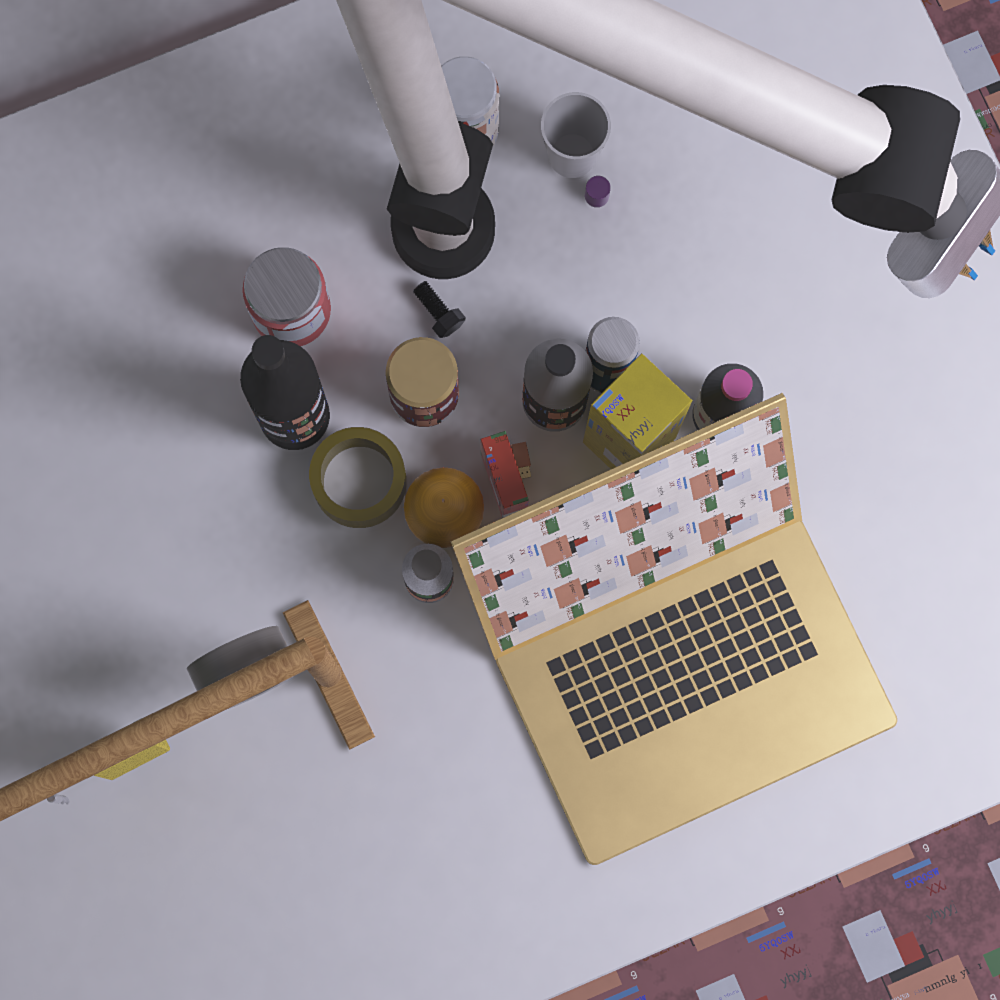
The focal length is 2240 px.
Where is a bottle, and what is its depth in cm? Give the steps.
Pixel: (556, 384)
Opposite edges: (524, 379), (589, 390)
Size in pixels = sqrt((589 - 524)**2 + (390 - 379)**2) = 66 px
Actual size ~ 6.6 cm
Distance = focal length * actual size / size in pixels = 2240 * 6.6 / 66 = 224.0 cm
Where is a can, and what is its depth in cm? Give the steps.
Pixel: (422, 381)
Opposite edges: (387, 382), (457, 382)
Size in pixels = 457 - 387 = 70 px
Actual size ~ 7.2 cm
Distance = focal length * actual size / size in pixels = 2240 * 7.2 / 70 = 230.4 cm
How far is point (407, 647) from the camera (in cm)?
235.7
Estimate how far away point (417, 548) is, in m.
2.289
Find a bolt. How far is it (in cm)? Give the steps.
Pixel: (439, 311)
Opposite edges: (418, 285), (454, 330)
Size in pixels = sqrt((454 - 418)**2 + (330 - 285)**2) = 58 px
Actual size ~ 6.4 cm
Distance = focal length * actual size / size in pixels = 2240 * 6.4 / 58 = 247.2 cm
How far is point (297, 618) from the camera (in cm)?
235.0
